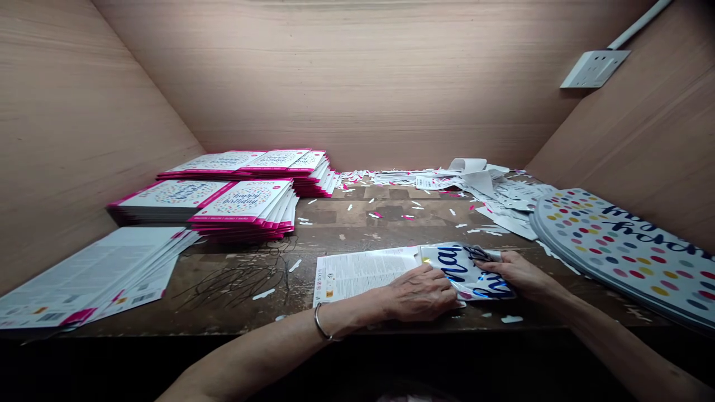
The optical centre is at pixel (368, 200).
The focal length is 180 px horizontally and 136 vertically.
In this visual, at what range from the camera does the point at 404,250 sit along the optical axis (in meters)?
0.350

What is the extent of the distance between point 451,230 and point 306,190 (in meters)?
0.407

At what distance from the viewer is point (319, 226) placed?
16.64 inches

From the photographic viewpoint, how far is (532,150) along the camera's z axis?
638 mm

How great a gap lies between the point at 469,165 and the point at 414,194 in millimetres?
233

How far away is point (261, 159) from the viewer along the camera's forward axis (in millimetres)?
511

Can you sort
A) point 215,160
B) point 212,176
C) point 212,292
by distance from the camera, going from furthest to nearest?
point 215,160 > point 212,176 > point 212,292

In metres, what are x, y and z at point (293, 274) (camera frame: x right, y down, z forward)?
(-0.135, 0.176, 0.315)

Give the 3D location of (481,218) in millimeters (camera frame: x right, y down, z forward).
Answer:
(291, 63, 450)

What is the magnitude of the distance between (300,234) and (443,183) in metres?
0.488

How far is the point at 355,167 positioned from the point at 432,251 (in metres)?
0.485

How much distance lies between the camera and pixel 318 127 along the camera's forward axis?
556 millimetres

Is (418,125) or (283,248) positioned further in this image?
(418,125)

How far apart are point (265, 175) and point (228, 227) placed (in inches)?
7.80

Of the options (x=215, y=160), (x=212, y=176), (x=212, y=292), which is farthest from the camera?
(x=215, y=160)

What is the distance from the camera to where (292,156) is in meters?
0.522

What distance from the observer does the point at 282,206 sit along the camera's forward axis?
1.357 ft

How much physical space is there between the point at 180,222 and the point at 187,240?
74mm

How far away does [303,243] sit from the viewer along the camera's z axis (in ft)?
1.238

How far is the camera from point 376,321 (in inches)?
8.95

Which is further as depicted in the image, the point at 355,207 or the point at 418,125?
the point at 418,125

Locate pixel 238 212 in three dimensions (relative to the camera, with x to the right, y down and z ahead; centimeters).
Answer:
(-26.1, 3.1, 35.1)

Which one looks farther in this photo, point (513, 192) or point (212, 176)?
point (513, 192)
